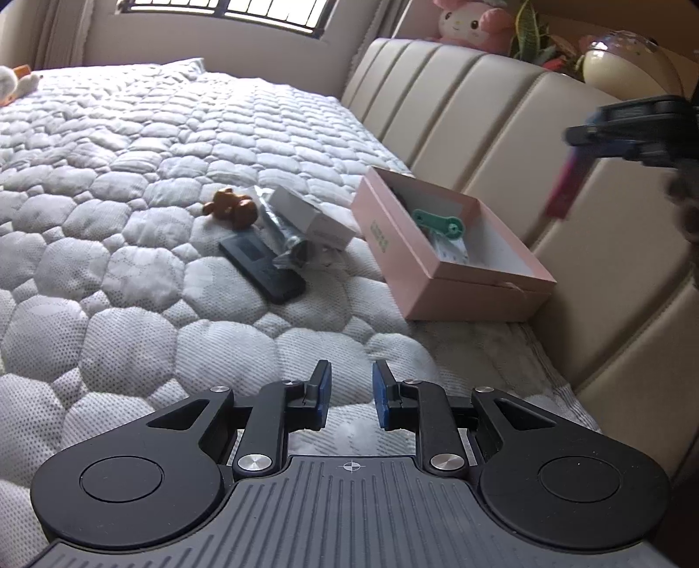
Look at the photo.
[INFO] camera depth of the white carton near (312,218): 28.5 cm
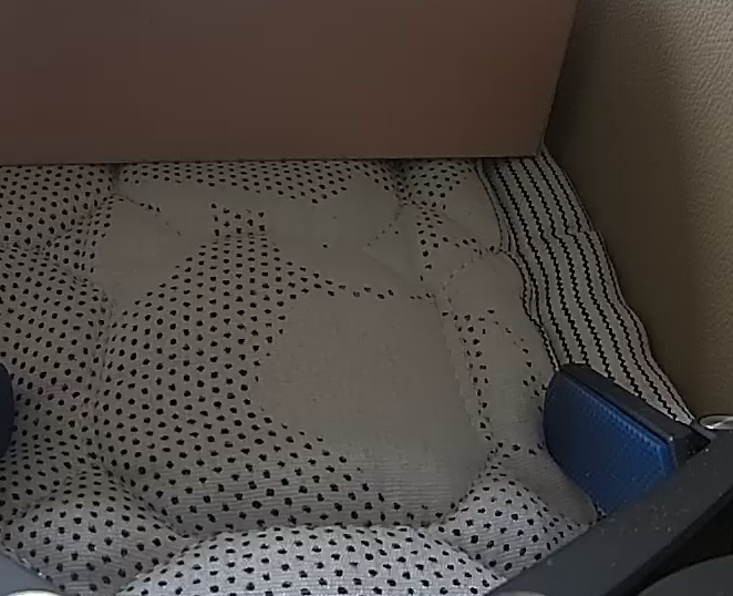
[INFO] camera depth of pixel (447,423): 15.4 cm
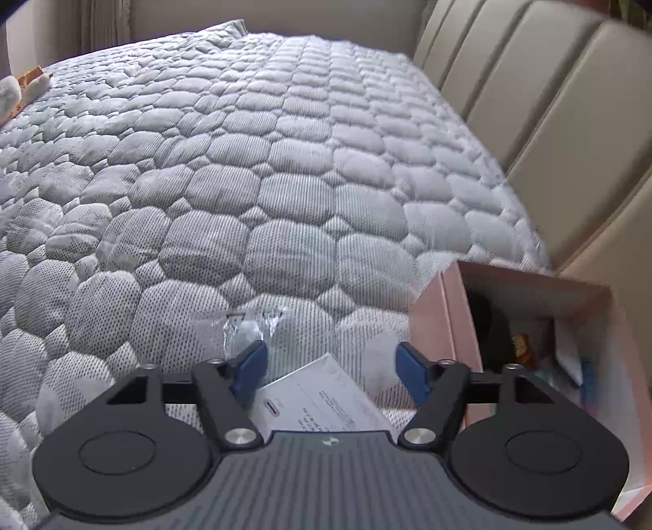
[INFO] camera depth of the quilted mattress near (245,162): 29.6 cm
